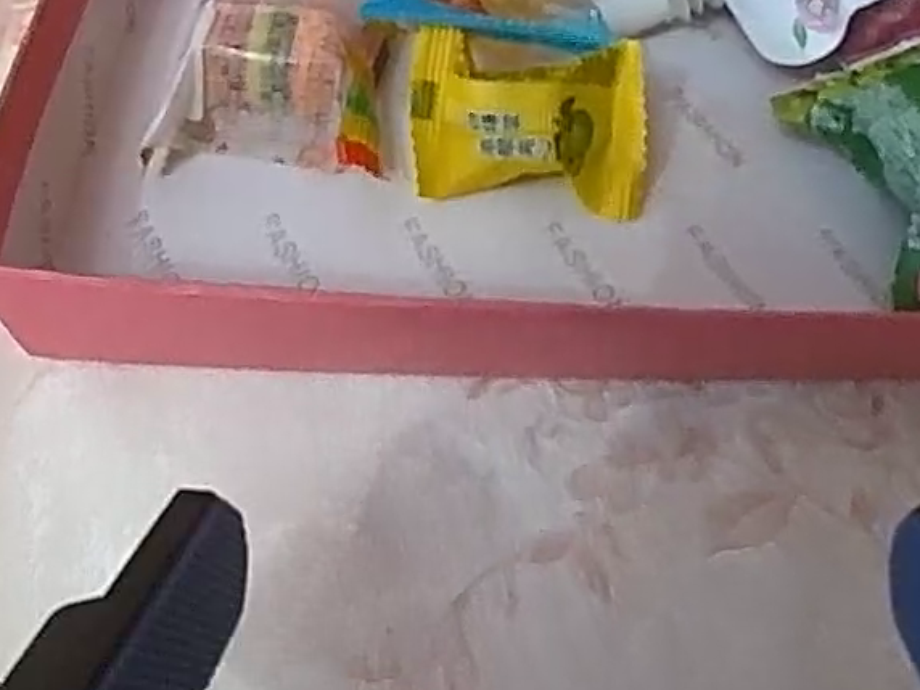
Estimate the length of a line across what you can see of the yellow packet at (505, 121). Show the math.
True size ≈ 4.4 cm
Opposite edges: (409, 114), (648, 132)
Apparent size = √((648 - 409)² + (132 - 114)²) = 240 px
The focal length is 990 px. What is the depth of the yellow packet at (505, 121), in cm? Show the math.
Depth = focal length × true size / apparent size = 990 × 4.4 / 240 = 18.1 cm
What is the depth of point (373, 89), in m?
0.186
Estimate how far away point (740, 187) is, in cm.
19.2
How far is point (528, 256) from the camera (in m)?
0.180
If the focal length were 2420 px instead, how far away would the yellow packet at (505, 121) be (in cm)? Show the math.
Depth = focal length × true size / apparent size = 2420 × 4.4 / 240 = 44.4 cm
